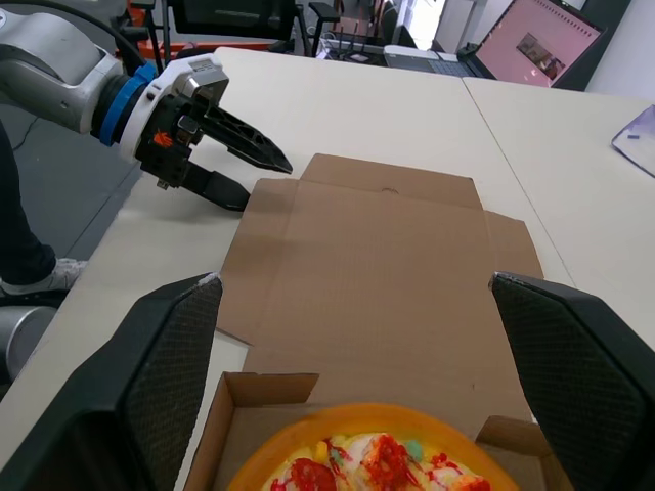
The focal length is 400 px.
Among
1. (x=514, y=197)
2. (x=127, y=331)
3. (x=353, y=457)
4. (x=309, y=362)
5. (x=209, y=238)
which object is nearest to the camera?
(x=127, y=331)

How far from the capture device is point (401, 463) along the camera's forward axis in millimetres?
198

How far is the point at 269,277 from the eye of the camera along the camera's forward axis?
0.304 meters

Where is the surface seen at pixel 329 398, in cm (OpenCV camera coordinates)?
(0.0, 9.2, 24.2)

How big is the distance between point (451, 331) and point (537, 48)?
3.778ft

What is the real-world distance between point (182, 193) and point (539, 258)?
0.331 meters

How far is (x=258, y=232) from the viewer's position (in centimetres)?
33.6

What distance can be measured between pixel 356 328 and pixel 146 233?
7.29 inches

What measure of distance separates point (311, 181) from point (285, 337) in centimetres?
18.1

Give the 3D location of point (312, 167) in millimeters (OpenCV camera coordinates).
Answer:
(-17, -84, 417)

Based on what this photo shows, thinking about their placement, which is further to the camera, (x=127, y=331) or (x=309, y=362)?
(x=309, y=362)

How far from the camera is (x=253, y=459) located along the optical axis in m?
0.192

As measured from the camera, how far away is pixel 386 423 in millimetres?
212

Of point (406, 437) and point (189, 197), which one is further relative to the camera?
point (189, 197)

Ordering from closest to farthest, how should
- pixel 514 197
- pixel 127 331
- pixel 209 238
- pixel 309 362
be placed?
pixel 127 331 < pixel 309 362 < pixel 209 238 < pixel 514 197

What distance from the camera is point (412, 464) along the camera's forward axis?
200 mm

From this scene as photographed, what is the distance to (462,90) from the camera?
64.9 cm

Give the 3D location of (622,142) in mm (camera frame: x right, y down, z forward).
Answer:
(402, -143, 540)

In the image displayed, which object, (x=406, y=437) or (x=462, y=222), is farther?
(x=462, y=222)

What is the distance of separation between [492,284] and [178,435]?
0.259 feet

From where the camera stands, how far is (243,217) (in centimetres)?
34.5

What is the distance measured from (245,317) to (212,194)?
12.0 cm

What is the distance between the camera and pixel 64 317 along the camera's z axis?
0.872 feet
